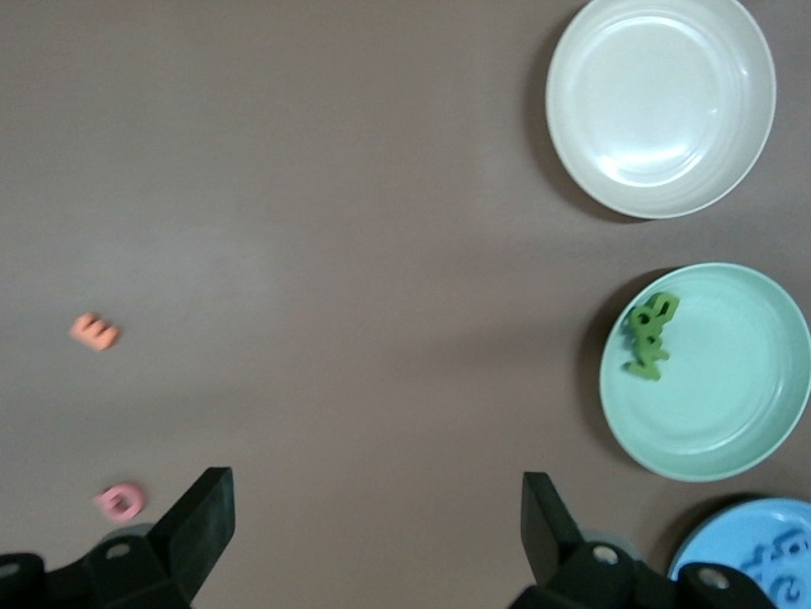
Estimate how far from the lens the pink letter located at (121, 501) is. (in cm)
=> Approx. 44.4cm
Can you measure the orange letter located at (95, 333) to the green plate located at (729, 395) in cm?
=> Approx. 58.1cm
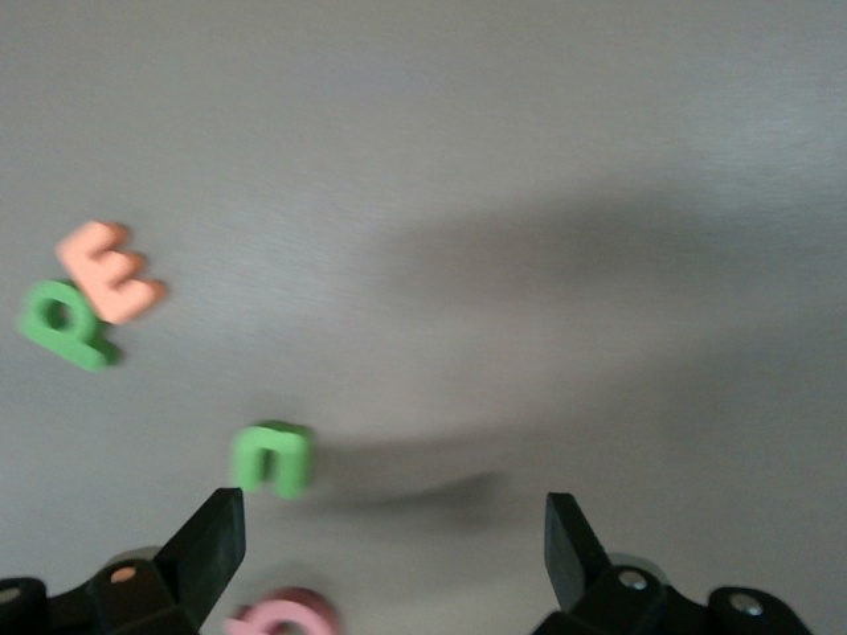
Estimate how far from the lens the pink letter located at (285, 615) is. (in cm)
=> Approx. 18.1cm
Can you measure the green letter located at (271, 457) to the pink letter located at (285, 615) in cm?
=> Approx. 5.7cm
